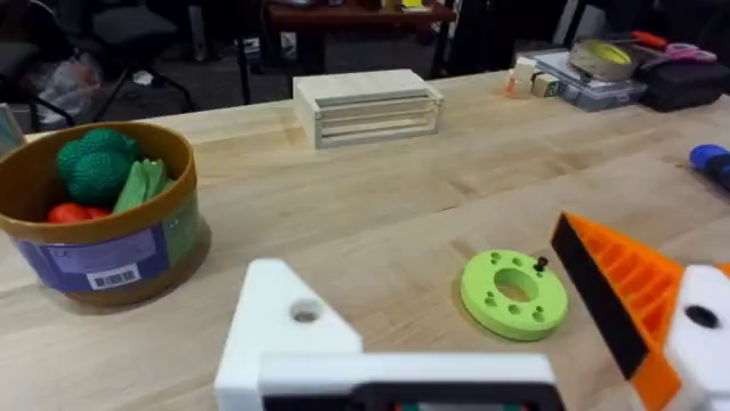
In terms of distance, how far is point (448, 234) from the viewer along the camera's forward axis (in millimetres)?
431

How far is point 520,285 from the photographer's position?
1.229ft

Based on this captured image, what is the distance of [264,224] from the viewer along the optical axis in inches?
16.55

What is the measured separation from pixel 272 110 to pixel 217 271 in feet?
1.04

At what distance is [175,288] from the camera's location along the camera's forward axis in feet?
1.15

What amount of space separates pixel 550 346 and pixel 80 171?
39.3 cm

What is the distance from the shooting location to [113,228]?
0.903 feet

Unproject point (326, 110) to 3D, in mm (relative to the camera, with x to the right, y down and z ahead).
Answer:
(-44, -125, 520)

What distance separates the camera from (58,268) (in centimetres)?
28.6

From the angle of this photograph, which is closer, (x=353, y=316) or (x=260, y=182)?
(x=353, y=316)

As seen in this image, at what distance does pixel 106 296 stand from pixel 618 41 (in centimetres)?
91.7

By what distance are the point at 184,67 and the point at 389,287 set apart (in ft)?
9.77

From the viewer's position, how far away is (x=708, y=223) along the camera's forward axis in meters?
0.48

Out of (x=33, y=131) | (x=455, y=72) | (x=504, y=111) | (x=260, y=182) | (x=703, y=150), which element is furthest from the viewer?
(x=455, y=72)

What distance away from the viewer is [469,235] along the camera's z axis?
43.1 centimetres

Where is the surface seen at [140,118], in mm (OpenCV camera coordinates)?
(-1217, -504, 2288)

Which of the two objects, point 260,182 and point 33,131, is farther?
point 33,131

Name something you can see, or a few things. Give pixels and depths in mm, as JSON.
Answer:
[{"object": "black screw", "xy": [542, 265], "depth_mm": 369}, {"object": "disc", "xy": [514, 293], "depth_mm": 370}, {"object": "bare white holder", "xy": [285, 331], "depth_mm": 103}]
